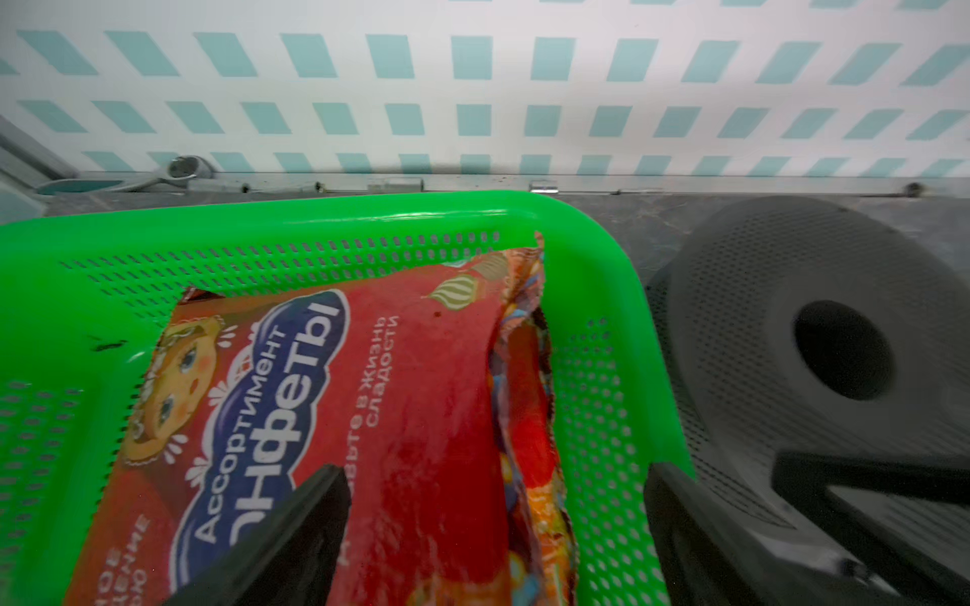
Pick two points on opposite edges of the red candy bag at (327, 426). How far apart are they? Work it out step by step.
Real size ≈ 20.7 cm
Edges: (128, 426), (548, 426)
Size in the image = 548 - 128 = 420 px
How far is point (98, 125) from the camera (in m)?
0.303
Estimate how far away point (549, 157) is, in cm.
33.2
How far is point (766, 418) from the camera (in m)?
0.174
